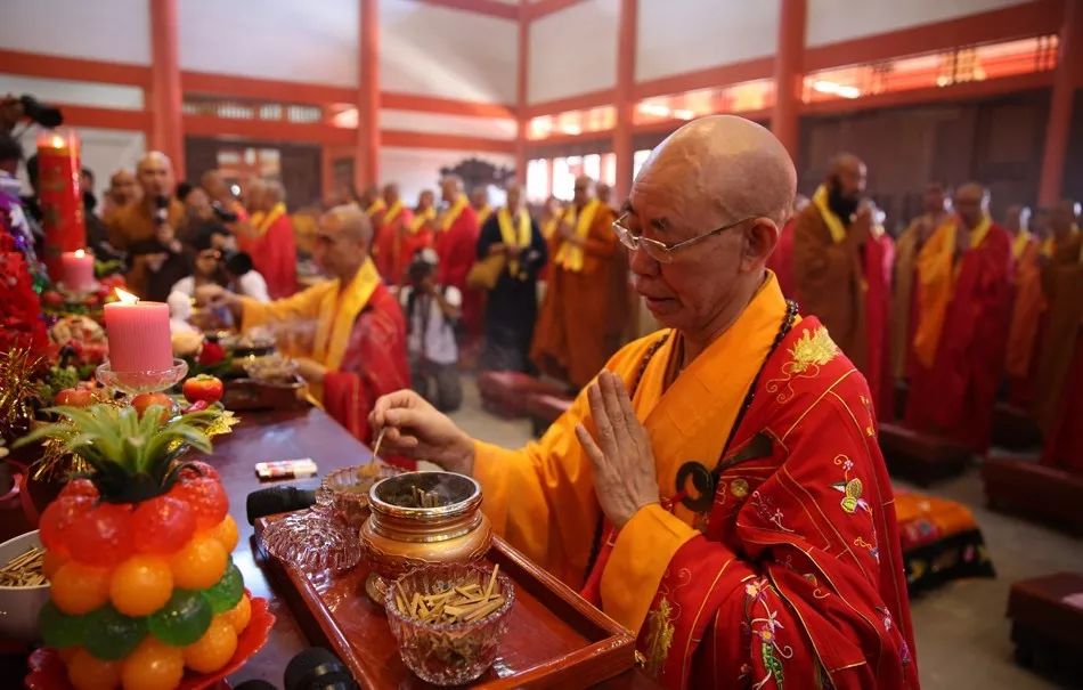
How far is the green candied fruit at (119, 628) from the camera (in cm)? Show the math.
Opposite edges: (83, 632), (147, 632)
Actual size ≈ 5.4 cm
Size in pixels = 147 − 83 = 64 px
Focal length ≈ 770 px
Distance from the camera = focal length × actual size ÷ size in pixels = 770 × 5.4 ÷ 64 = 65.0 cm
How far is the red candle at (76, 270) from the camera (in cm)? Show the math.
Opposite edges: (78, 249), (78, 292)
Actual size ≈ 13.3 cm
Size in pixels = 292 − 249 = 43 px
Distance from the camera = focal length × actual size ÷ size in pixels = 770 × 13.3 ÷ 43 = 238.2 cm
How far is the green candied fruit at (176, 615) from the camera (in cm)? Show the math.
Opposite edges: (155, 638), (202, 592)
Actual size ≈ 5.7 cm
Size in pixels = √((202 − 155)² + (638 − 592)²) = 66 px
Distance from the camera = focal length × actual size ÷ size in pixels = 770 × 5.7 ÷ 66 = 66.5 cm
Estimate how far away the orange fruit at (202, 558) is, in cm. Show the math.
Opposite edges: (170, 561), (228, 561)
Actual size ≈ 5.1 cm
Size in pixels = 228 − 170 = 58 px
Distance from the camera = focal length × actual size ÷ size in pixels = 770 × 5.1 ÷ 58 = 67.7 cm
